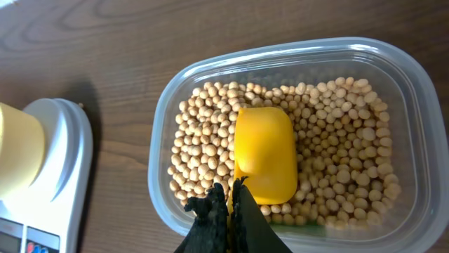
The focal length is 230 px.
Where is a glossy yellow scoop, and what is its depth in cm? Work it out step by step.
Location: (265, 151)
Edges: (265, 107), (265, 204)
Apparent span = 204 - 107 = 97 px
Real span ≈ 5.6 cm
Depth = focal length * real span / apparent span = 230 * 5.6 / 97 = 13.3 cm
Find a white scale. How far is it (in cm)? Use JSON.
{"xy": [39, 214], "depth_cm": 26.9}
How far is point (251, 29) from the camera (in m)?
0.235
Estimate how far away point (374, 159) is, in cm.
12.9
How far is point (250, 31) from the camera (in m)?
0.235
